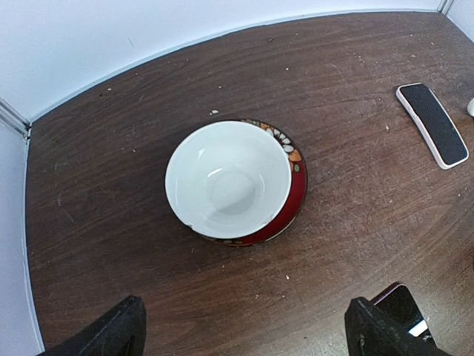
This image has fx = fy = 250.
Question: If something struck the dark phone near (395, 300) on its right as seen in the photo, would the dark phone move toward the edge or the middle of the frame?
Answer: the middle

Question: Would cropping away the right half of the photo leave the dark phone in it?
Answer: no

